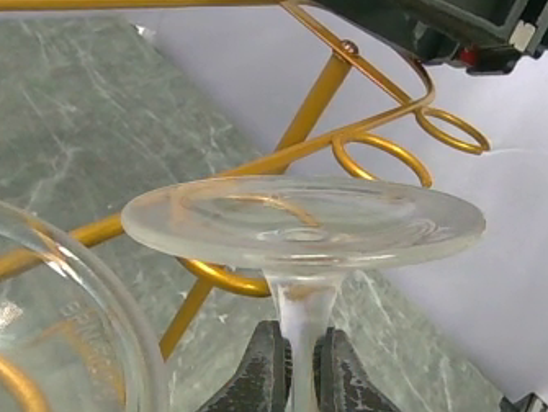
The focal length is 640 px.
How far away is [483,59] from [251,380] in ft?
0.597

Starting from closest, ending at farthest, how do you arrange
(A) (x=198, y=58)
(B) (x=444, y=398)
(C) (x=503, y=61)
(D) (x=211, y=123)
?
1. (C) (x=503, y=61)
2. (B) (x=444, y=398)
3. (D) (x=211, y=123)
4. (A) (x=198, y=58)

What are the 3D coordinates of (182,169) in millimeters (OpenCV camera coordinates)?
(-101, -40, 730)

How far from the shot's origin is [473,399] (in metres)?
0.713

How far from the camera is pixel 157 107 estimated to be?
79.2cm

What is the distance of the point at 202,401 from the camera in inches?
20.52

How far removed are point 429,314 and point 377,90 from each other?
284 millimetres

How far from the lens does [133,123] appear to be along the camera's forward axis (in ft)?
2.442

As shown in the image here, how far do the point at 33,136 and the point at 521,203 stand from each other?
52.7cm

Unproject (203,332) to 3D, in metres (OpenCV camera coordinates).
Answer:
(-0.063, 0.114, 0.575)

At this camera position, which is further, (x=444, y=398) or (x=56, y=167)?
(x=444, y=398)

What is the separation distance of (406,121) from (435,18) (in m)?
0.578

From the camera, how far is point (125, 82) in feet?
2.602

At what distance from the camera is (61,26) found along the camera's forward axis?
0.805 meters

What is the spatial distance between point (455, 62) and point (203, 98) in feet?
2.042

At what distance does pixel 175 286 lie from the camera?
597 mm

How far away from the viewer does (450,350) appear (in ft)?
2.485

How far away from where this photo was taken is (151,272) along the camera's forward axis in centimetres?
59.5

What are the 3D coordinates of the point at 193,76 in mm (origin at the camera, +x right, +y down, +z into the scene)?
(-111, -181, 929)

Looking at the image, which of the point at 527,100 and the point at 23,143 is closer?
the point at 23,143

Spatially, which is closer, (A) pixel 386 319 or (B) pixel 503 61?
(B) pixel 503 61

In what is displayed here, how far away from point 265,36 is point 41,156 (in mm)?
349

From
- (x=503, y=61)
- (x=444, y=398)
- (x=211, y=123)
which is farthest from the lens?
(x=211, y=123)
